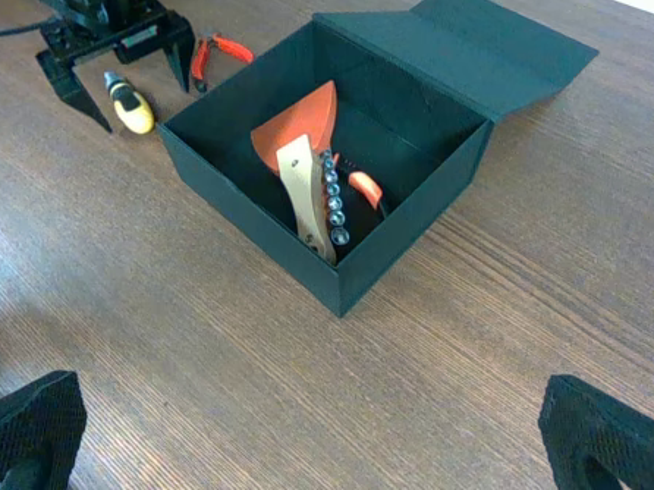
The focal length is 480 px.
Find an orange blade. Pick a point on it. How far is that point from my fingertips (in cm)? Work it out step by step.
Where the fingertips would meet: pixel (310, 399), depth ≈ 9.5 cm
Orange blade: pixel (307, 118), depth ≈ 43.5 cm
Forward = object depth − fingertip depth = 43.5 − 9.5 = 34.0 cm
Right of the fingertips ≈ -0.3 cm
Down from the fingertips ≈ -13.2 cm
Total distance = √(forward² + right² + down²) = √(34.0² + (-0.3)² + (-13.2)²) = 36.5 cm
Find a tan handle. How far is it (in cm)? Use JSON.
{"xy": [301, 169], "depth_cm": 40.7}
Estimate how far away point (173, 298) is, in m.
0.393
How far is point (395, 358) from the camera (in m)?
0.358
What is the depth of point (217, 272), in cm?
40.3
